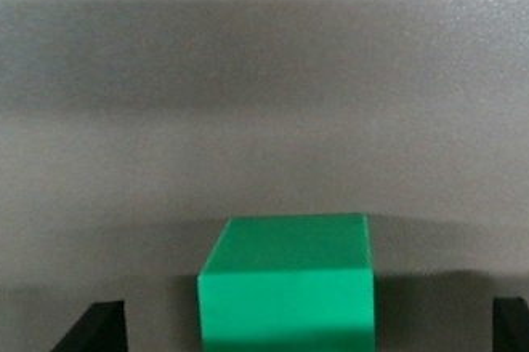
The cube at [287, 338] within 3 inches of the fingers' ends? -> yes
